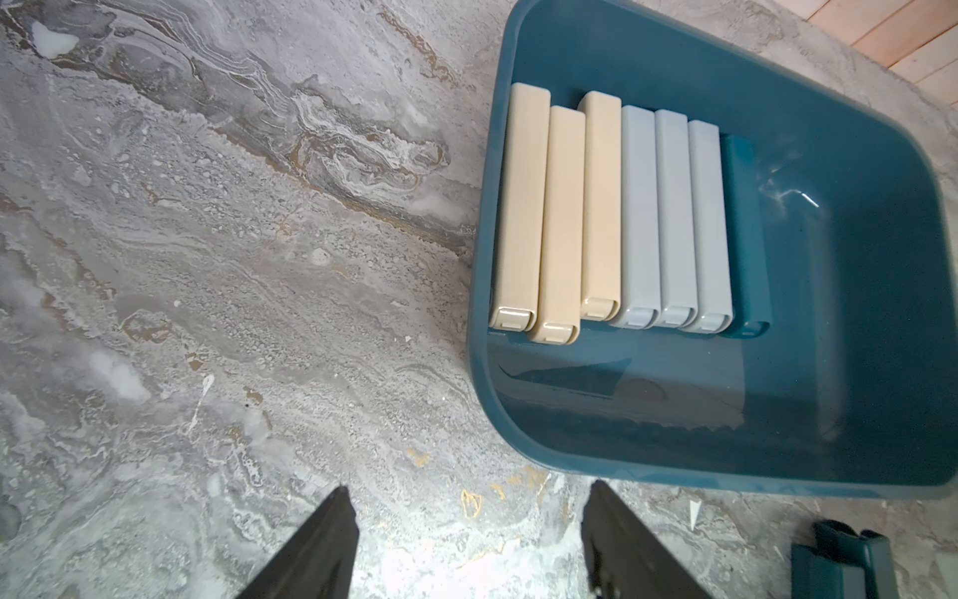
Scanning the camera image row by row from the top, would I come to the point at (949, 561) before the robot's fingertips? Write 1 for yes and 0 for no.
0.
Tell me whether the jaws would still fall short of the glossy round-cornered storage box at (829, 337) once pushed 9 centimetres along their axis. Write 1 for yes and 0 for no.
1
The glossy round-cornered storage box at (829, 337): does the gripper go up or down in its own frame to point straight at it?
To aim directly at the glossy round-cornered storage box at (829, 337), the end effector must shift, in its own frame, down.
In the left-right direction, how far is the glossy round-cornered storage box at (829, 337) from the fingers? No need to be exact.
For the glossy round-cornered storage box at (829, 337): 30 centimetres right.
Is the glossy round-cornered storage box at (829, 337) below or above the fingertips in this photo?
The glossy round-cornered storage box at (829, 337) appears above the fingertips in the photo.
